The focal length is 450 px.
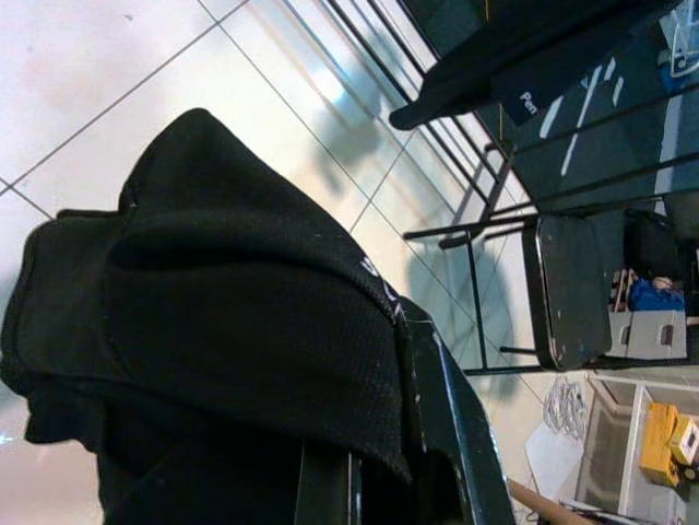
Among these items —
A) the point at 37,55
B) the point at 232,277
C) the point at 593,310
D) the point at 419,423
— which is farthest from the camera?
the point at 593,310

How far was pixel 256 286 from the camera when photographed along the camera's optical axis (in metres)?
0.088

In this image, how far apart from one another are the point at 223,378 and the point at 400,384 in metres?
0.032

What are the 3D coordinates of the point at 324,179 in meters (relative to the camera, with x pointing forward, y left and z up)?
(1.059, 0.070, 0.186)

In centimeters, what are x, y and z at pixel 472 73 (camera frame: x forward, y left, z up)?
(90.0, -24.2, 37.5)

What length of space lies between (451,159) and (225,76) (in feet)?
2.458

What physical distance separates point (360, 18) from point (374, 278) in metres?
1.314

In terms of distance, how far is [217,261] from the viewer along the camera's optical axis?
0.325 ft

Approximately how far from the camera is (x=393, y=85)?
1266 millimetres

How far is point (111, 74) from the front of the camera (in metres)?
0.788

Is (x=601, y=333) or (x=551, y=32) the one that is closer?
(x=551, y=32)

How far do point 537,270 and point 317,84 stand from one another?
697 millimetres

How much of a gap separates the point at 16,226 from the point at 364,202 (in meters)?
0.723

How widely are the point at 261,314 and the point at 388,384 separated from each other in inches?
1.10

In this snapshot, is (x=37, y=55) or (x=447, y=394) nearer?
(x=447, y=394)

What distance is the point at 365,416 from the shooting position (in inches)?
2.53

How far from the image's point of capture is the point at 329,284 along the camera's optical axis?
8.2 centimetres

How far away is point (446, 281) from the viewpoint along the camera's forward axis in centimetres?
131.6

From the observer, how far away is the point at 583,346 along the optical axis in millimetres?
1139

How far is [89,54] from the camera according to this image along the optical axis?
2.522 ft

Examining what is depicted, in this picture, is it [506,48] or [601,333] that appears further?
[601,333]

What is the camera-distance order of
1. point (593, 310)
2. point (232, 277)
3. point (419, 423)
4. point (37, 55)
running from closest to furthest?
1. point (419, 423)
2. point (232, 277)
3. point (37, 55)
4. point (593, 310)

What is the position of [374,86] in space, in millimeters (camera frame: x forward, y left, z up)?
(1217, -55, 470)
